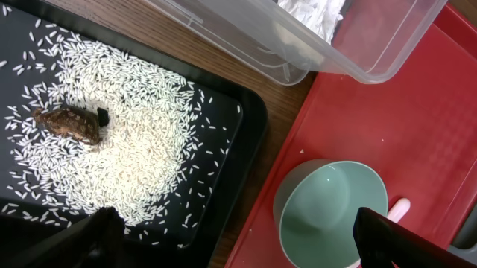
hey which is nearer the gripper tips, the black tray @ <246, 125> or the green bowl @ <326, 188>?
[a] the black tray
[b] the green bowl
a
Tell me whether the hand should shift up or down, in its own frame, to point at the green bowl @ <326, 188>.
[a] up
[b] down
b
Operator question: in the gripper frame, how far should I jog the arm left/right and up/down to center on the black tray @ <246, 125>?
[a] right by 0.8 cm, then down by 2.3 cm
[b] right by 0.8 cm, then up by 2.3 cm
a
